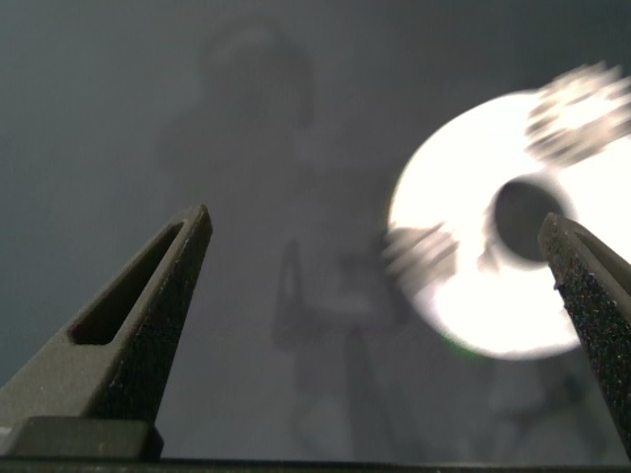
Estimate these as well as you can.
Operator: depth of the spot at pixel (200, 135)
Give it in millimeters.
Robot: 254
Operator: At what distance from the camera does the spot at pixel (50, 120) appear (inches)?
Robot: 10.5
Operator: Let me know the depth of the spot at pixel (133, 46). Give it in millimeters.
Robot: 260
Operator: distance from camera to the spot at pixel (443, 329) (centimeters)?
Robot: 23.3
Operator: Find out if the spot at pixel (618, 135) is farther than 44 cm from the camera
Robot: No.
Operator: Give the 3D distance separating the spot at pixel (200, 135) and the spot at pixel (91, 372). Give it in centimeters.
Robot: 20.1
